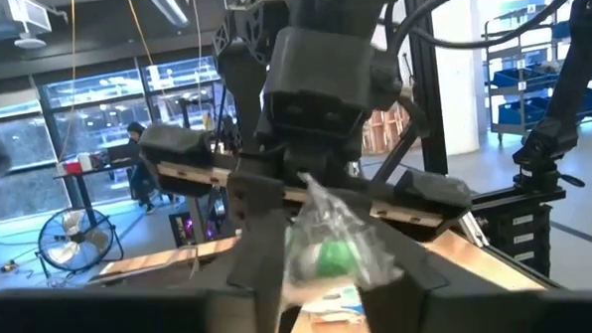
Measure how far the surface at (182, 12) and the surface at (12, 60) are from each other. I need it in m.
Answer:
approx. 2.17m
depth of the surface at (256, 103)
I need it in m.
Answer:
approx. 0.53m
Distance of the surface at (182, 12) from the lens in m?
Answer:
approx. 3.97m
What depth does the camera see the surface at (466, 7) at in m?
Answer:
approx. 3.79m
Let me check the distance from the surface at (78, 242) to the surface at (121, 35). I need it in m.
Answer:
approx. 2.57m
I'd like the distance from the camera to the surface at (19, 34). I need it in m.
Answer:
approx. 3.77m
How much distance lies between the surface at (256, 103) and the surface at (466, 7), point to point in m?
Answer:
approx. 4.25m
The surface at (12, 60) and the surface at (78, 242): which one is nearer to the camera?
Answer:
the surface at (78, 242)
